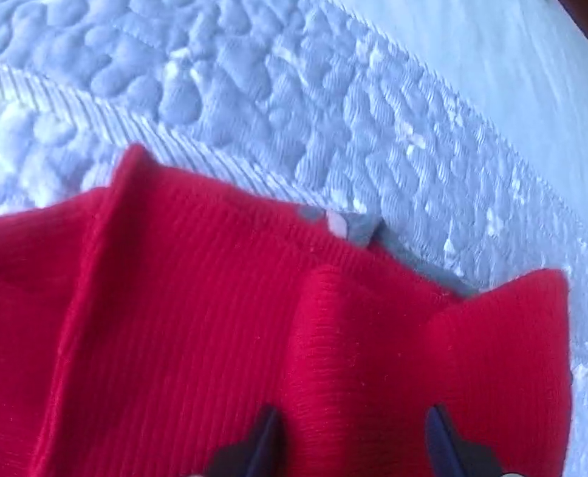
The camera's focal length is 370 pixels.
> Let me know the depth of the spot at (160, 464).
The distance from the camera to the spot at (160, 464) is 8.9cm.
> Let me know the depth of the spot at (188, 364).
The distance from the camera to the spot at (188, 364) is 10.6cm.
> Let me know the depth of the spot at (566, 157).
The distance from the camera to the spot at (566, 157) is 36.1cm.
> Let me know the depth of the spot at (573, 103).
The distance from the camera to the spot at (573, 103) is 45.4cm.
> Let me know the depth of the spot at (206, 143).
The distance from the camera to the spot at (206, 143) is 14.4cm.
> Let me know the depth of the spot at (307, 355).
The distance from the camera to the spot at (307, 355) is 11.5cm.
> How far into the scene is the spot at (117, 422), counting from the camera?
Along the camera's viewing axis, the spot at (117, 422) is 9.0cm out.
